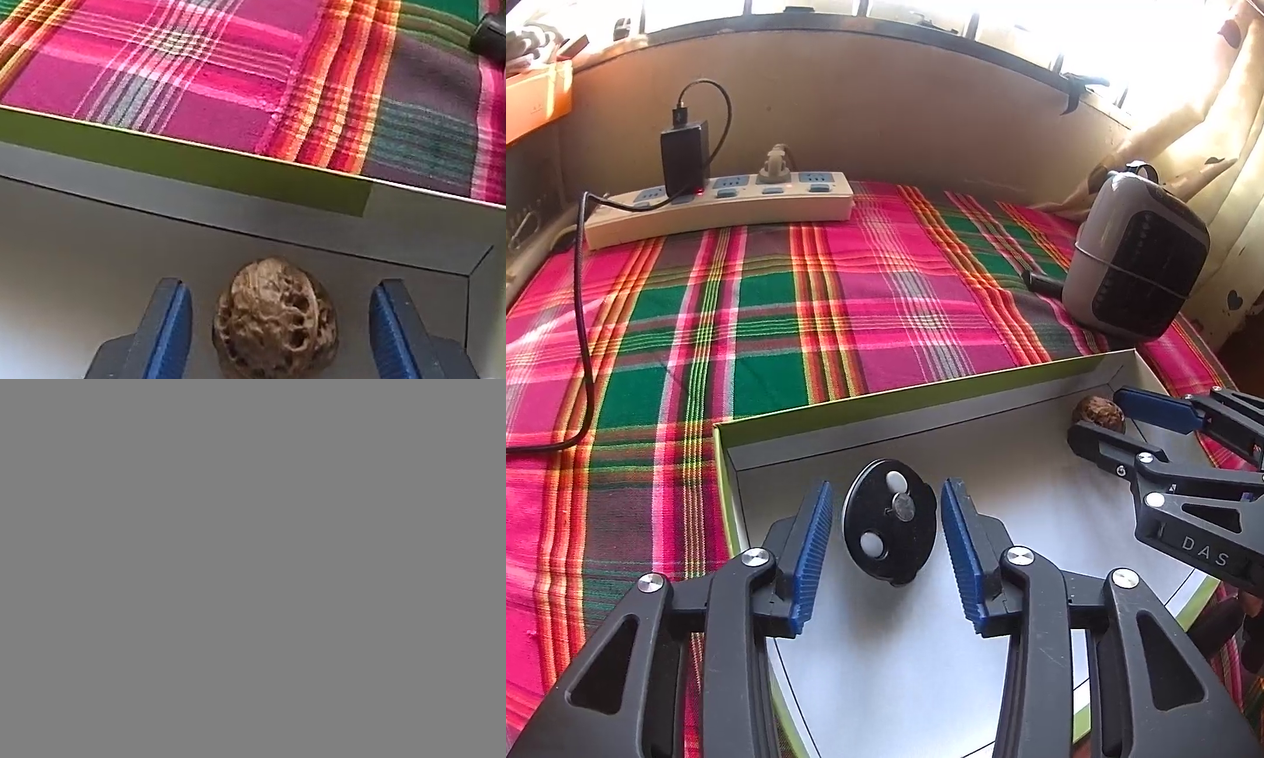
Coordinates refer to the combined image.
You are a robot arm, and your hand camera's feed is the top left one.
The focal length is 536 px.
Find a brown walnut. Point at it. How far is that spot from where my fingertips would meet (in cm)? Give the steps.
Where the fingertips would meet: at (279, 307), depth ≈ 12.9 cm
Brown walnut: at (276, 324), depth ≈ 10.8 cm
Ahead = object depth - fingertip depth = 10.8 - 12.9 = -2.1 cm
Right of the fingertips ≈ -0.1 cm
Down from the fingertips ≈ -0.2 cm
Total distance = √(ahead² + right² + down²) = √((-2.1)² + (-0.1)² + (-0.2)²) = 2.1 cm
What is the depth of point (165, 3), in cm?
21.2
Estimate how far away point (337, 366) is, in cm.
12.7
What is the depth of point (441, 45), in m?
0.205
